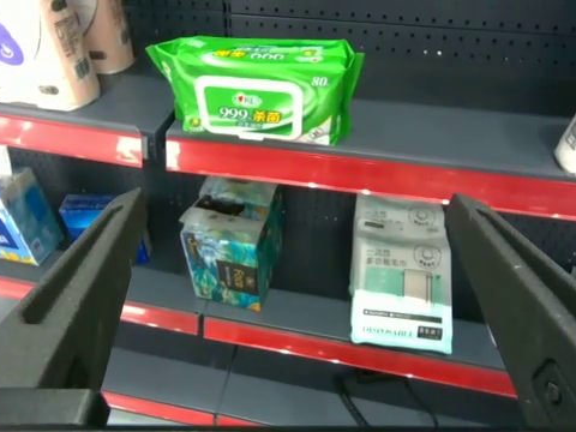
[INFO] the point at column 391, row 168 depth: 17.3 in
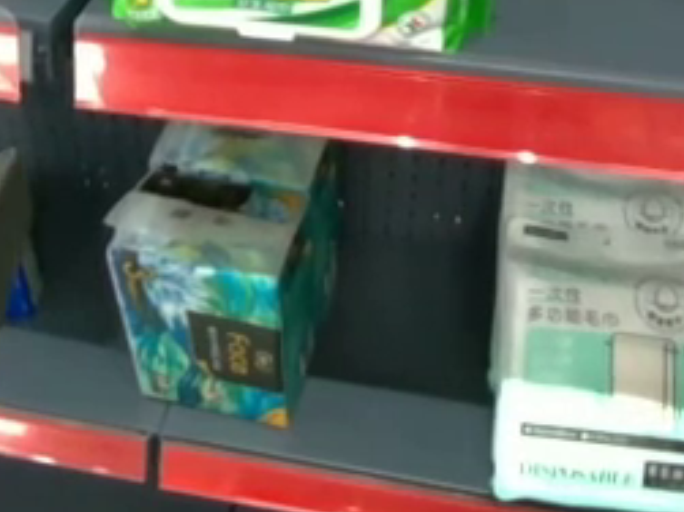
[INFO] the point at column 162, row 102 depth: 18.2 in
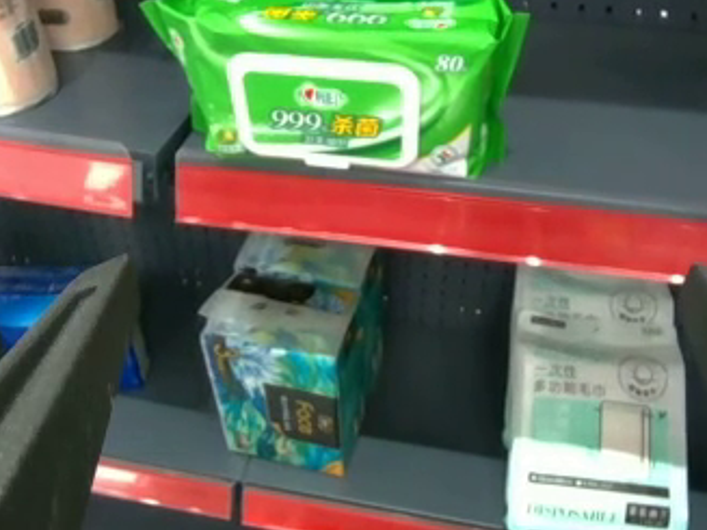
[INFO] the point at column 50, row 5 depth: 22.7 in
